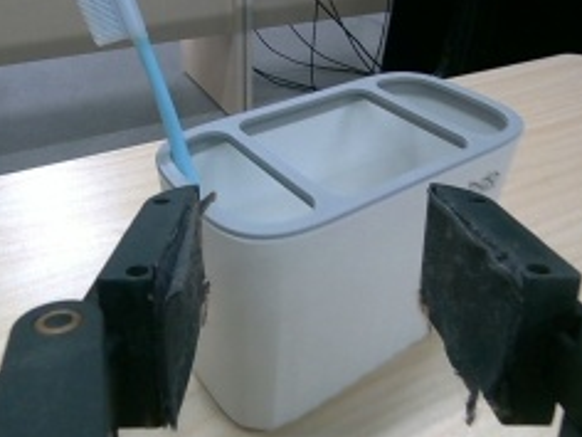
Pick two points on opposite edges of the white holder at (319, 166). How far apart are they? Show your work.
True size ≈ 13.4 cm
Opposite edges: (353, 83), (362, 374)
Size in pixels = sqrt((362 - 353)^2 + (374 - 83)^2) = 291 px
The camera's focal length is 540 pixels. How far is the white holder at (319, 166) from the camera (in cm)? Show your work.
Distance from the camera = focal length * true size / size in pixels = 540 * 13.4 / 291 = 24.9 cm
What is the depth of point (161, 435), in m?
0.225
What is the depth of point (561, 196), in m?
0.384
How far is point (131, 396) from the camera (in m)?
0.075
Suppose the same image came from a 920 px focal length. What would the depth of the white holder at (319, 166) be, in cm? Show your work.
Distance from the camera = focal length * true size / size in pixels = 920 * 13.4 / 291 = 42.4 cm
